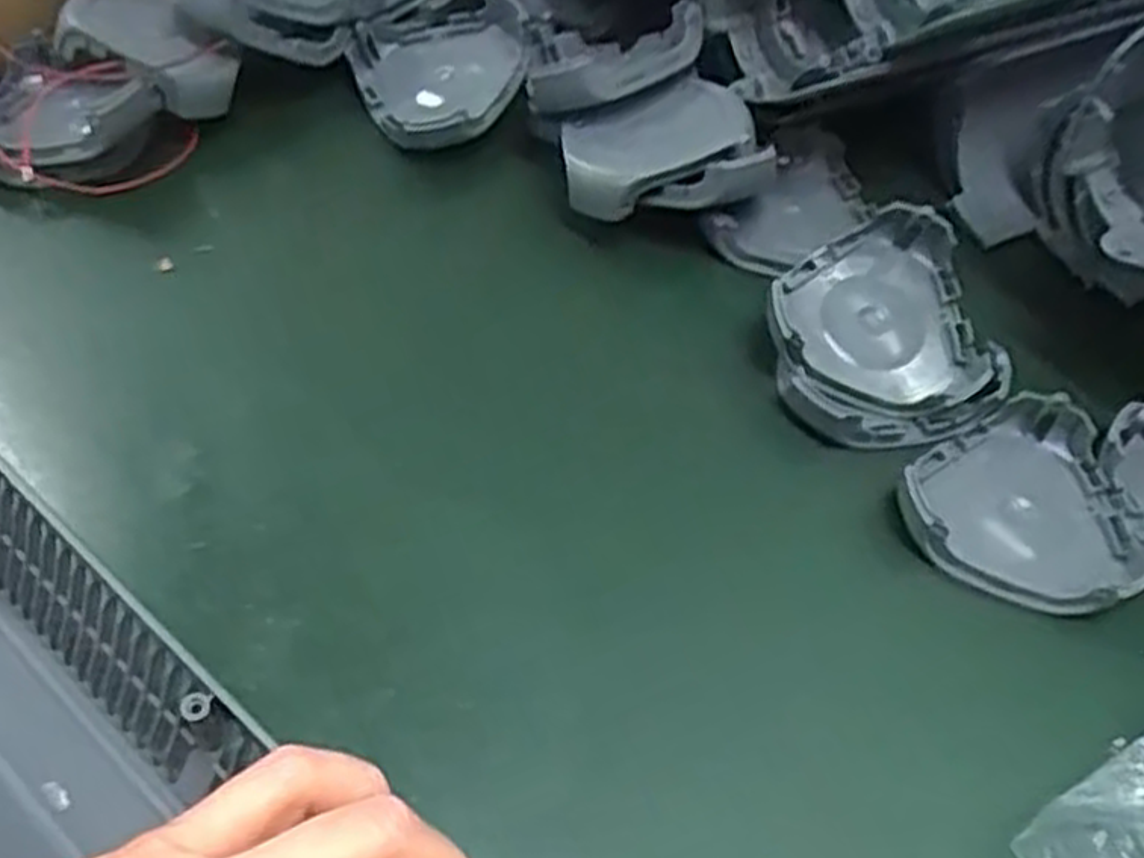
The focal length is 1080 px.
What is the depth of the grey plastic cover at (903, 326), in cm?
41.1
